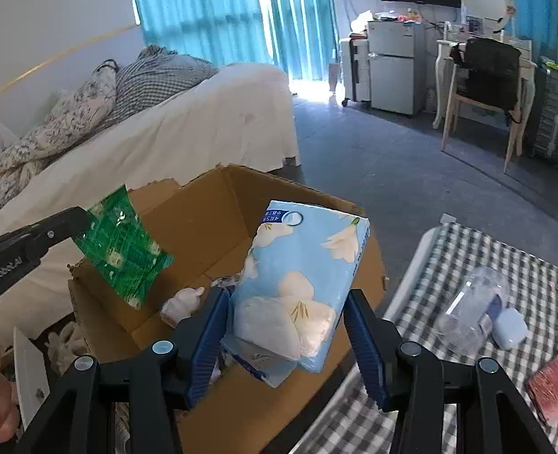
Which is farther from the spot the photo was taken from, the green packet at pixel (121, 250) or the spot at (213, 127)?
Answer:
the spot at (213, 127)
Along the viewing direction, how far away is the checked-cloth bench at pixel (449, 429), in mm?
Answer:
The checked-cloth bench at pixel (449, 429) sits about 179 mm away.
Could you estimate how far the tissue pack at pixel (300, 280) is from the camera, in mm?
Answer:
Looks like 111 mm.
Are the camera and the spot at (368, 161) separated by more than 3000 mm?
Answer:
No
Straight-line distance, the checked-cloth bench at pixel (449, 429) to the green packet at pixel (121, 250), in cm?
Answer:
Around 34.5 cm, point to point.
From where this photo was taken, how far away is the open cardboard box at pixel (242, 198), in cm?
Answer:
Depth: 43.1 cm.
